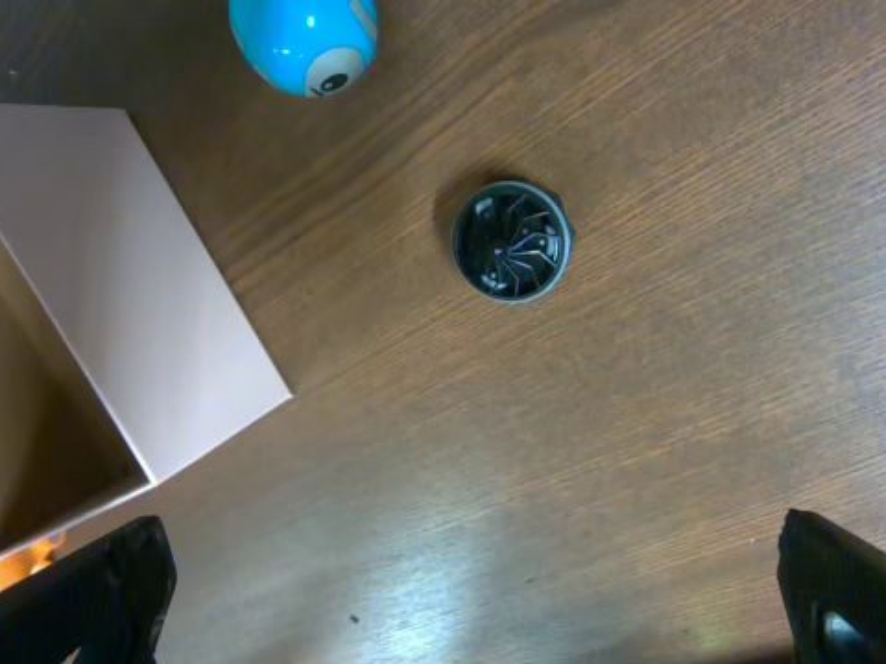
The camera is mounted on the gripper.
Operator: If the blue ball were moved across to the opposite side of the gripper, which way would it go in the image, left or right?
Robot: right
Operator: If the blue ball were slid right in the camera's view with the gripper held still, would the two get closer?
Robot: yes
